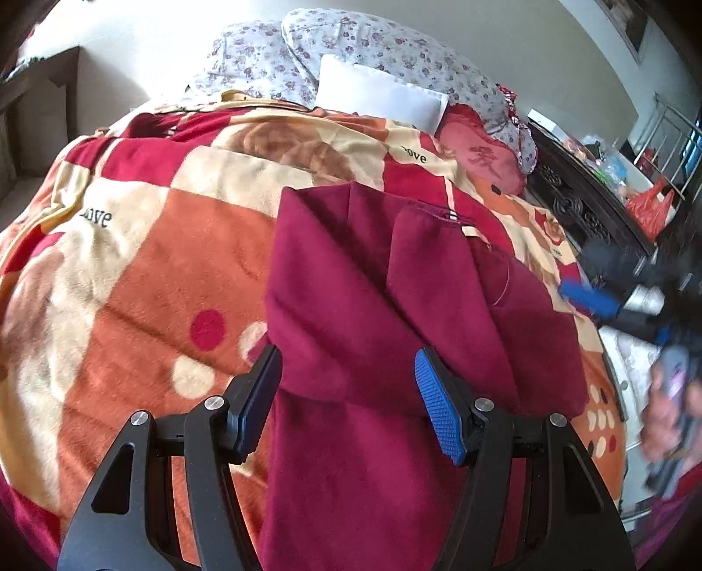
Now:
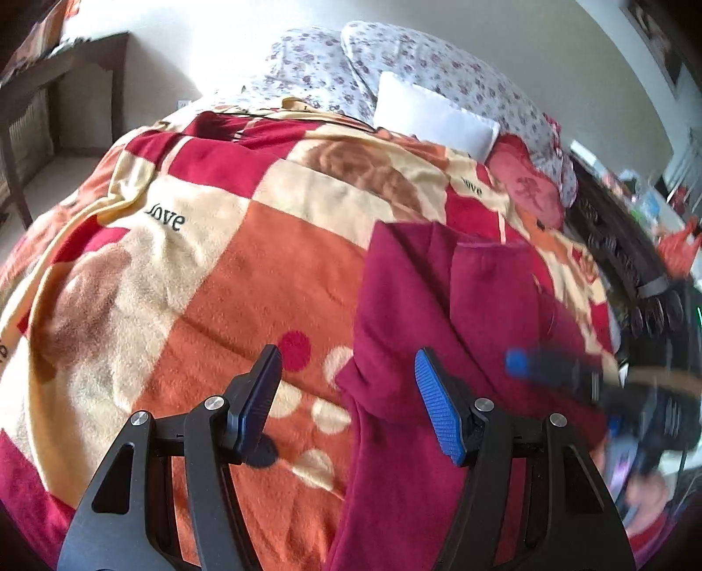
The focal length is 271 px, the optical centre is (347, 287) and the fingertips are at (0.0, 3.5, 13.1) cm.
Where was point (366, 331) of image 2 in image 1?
[276, 302]
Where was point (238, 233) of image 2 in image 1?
[158, 221]
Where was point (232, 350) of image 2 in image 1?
[148, 333]
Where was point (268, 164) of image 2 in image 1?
[187, 152]
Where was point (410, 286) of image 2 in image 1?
[326, 253]
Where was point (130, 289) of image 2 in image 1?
[62, 285]
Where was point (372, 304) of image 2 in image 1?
[282, 274]
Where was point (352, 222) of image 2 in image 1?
[266, 195]
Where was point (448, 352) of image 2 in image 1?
[383, 326]
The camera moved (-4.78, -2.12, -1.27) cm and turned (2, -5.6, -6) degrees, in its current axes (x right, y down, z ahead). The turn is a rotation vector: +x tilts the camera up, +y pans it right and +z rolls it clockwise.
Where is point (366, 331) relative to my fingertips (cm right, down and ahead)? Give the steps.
Match in image 1: (276, 302)
Lens distortion: small
With the camera's turn undone = (276, 302) rotated by (-2, 5.6, 6) degrees = (302, 305)
Parallax in x = 302 - 366 = -64 px
Pixels from centre = 302 - 347 = -45 px
Depth = (focal length × move right - pixels from centre × move ahead) / parallax = (271 × (-4.78) - (-45) × (-1.27)) / (-64) = (-1295.38 - 57.15) / (-64) = -1352.53 / (-64) = 21.1 cm
Right of the camera = (x - centre x) × depth / focal length = (366 - 347) × 21.1 / 271 = 1.5 cm
Down from the camera = (y - centre y) × depth / focal length = (331 - 287) × 21.1 / 271 = 3.4 cm
From the fingertips = (right, down, depth) - fingertips = (1.5, 3.4, 21.1) - (0.0, 3.5, 13.1) = (1.5, -0.1, 8.0) cm
Would closing now pinch that exact spot? no
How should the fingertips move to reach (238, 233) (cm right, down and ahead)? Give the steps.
Match in image 1: (158, 221)
Lens distortion: too large to triangulate
Depth ≈ 23.3 cm
Right of the camera ≈ -10.1 cm
Down from the camera ≈ -5.0 cm
From the fingertips = (right, down, depth) - fingertips = (-10.1, -5.0, 23.3) - (0.0, 3.5, 13.1) = (-10.1, -8.5, 10.2) cm
Would closing now pinch that exact spot? no
